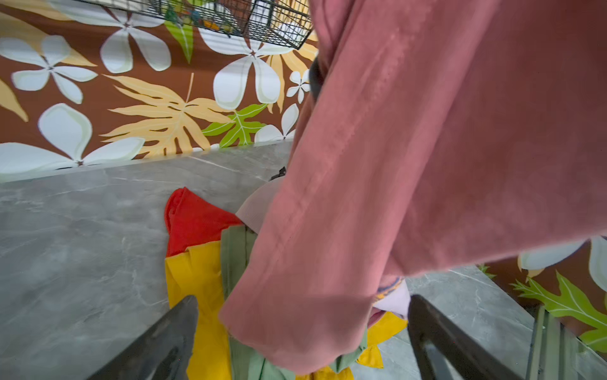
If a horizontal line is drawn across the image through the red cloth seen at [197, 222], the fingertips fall below it.
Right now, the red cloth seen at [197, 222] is 0.305 metres from the gripper tips.
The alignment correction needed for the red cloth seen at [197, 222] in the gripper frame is 0.168 metres to the left and 0.114 metres down.
